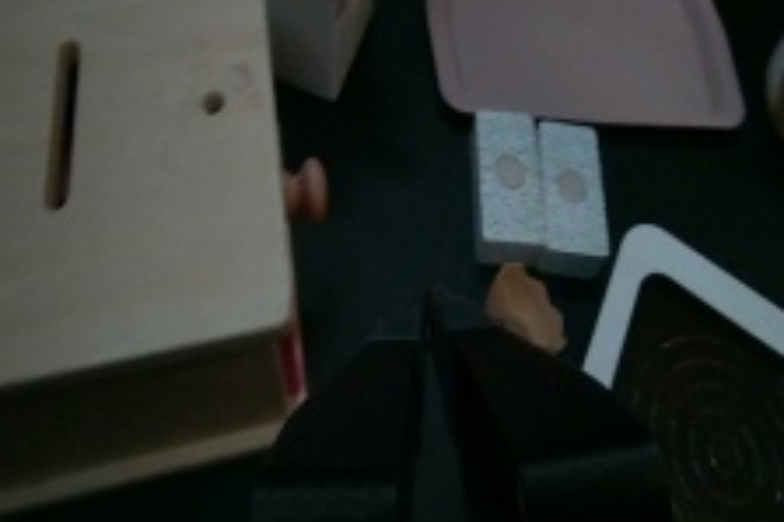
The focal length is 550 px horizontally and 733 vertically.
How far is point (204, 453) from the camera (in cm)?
25.1
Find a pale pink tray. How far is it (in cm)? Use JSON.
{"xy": [540, 19], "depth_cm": 40.7}
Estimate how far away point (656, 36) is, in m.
0.412
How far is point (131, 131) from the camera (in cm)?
19.8
